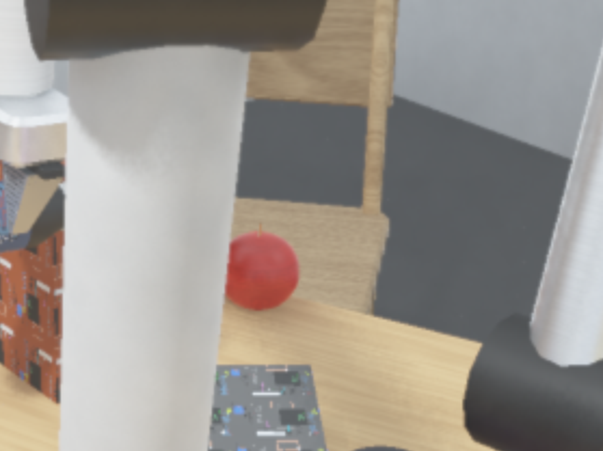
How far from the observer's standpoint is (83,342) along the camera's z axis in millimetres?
448

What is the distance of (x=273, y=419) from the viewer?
0.907m

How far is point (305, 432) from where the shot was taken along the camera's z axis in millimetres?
894

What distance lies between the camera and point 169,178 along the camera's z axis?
0.408 m

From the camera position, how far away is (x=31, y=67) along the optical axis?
0.864 m

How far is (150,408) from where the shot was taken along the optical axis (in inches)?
17.98

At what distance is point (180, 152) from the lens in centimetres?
40.4

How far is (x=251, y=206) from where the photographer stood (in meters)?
2.364
